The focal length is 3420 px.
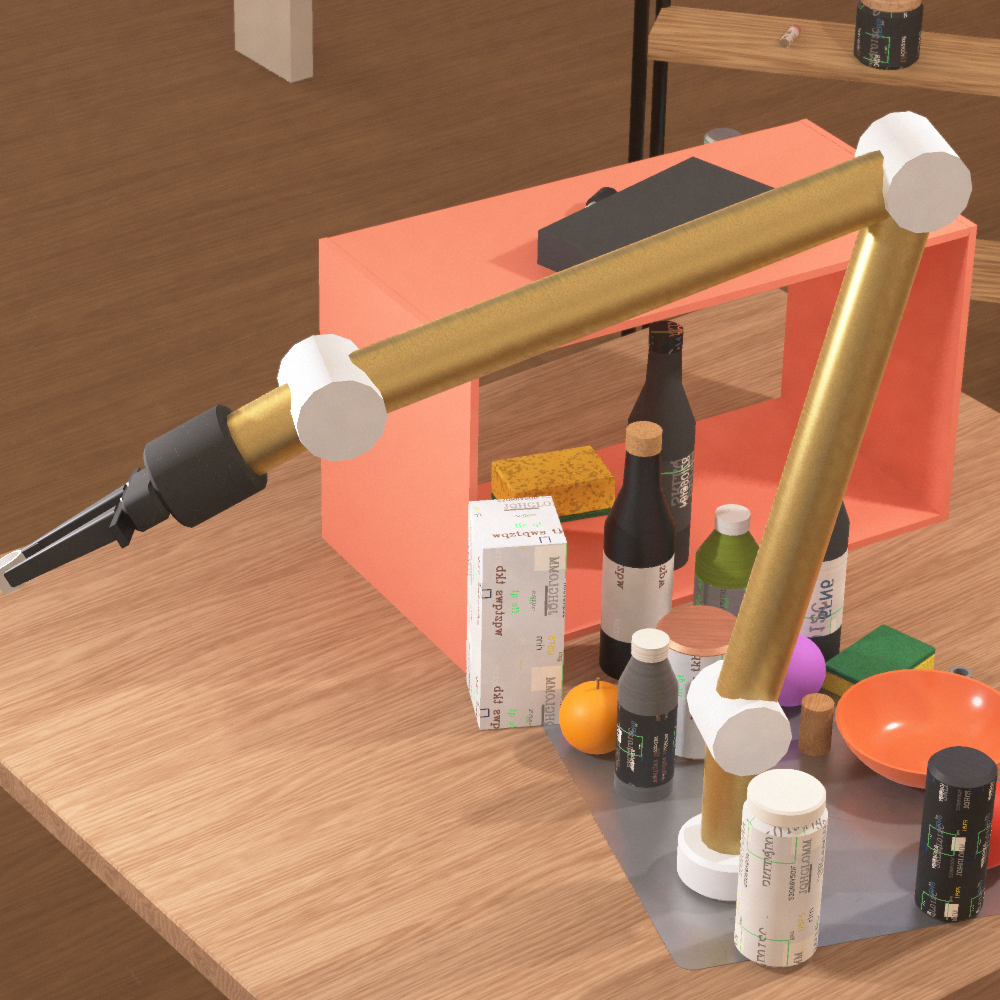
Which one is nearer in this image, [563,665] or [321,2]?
[563,665]

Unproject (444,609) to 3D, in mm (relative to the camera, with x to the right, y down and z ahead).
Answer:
(-48, 94, 2934)

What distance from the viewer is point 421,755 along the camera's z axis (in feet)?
9.26

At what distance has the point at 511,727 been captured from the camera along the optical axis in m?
2.86

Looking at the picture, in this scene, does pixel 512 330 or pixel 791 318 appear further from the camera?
pixel 791 318

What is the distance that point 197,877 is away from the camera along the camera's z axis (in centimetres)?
267.6

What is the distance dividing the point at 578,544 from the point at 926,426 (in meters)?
0.34

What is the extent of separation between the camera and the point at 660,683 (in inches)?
107.05

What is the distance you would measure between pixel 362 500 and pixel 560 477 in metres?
0.20

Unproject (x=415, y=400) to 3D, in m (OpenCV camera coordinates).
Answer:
(-0.058, -0.068, 2.351)

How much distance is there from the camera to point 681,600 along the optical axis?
9.931 ft

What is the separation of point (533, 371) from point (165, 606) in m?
0.55

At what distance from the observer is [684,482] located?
3021mm

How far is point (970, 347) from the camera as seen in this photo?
5.02 meters

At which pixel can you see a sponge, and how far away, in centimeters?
[560,479], 312.1 centimeters

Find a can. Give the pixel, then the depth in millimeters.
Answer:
(955, 833), 2594 millimeters

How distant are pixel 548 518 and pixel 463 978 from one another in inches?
16.53

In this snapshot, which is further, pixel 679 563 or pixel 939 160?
pixel 679 563

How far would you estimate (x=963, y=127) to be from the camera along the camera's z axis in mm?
5685
